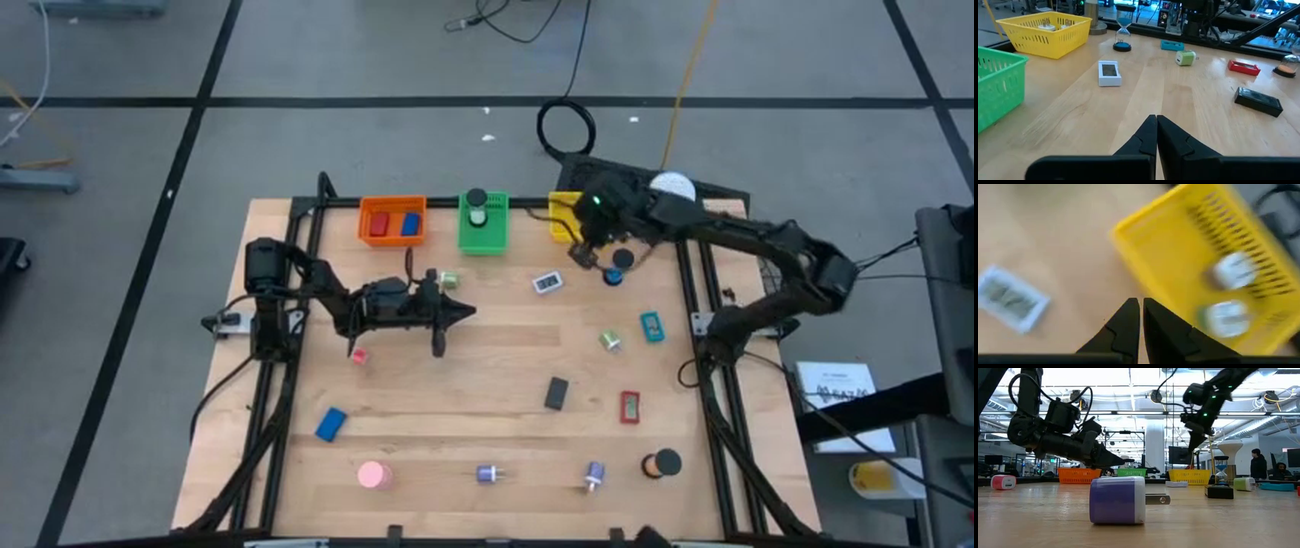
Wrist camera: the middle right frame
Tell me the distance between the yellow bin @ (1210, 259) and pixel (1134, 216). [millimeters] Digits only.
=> 104
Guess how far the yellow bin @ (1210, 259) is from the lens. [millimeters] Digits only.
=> 251
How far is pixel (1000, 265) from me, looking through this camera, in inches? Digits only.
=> 8.1
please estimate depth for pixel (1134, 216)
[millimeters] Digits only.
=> 191
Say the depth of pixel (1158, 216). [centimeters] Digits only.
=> 24.7
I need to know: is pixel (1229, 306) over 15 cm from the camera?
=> Yes.
